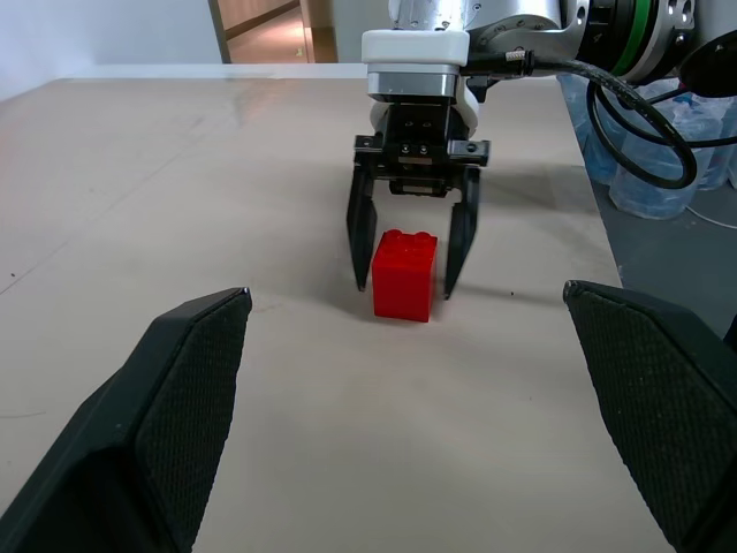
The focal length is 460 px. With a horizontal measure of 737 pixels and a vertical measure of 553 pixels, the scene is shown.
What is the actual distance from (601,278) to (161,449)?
0.270 metres

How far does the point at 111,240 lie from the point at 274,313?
6.89 inches

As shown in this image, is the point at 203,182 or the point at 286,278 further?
the point at 203,182

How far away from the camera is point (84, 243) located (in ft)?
1.149

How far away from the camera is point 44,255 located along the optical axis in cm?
34.3

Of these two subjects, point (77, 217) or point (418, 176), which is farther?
point (77, 217)

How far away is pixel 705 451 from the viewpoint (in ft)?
0.202

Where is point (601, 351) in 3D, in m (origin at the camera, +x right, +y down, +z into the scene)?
(0.045, 0.014, 0.087)

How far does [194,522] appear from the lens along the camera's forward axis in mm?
69

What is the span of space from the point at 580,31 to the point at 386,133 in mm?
135

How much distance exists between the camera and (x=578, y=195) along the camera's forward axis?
0.348 meters

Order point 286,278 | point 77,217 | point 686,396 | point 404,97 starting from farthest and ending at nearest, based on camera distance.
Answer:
point 77,217 > point 286,278 > point 404,97 > point 686,396

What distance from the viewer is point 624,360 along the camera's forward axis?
8.0 cm

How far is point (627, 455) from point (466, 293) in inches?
7.49

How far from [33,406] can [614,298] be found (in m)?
0.272

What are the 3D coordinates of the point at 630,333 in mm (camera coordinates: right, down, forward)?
(45, 10, 78)

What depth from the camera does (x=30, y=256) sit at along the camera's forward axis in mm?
343

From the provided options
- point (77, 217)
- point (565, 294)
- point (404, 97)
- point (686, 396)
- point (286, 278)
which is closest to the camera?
point (686, 396)

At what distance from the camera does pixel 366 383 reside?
0.737 ft

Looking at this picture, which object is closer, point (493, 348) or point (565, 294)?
point (565, 294)

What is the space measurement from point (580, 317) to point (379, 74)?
0.518ft

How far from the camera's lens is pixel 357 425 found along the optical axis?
20.6 centimetres

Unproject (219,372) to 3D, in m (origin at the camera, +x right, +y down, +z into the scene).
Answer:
(-0.027, 0.017, 0.081)
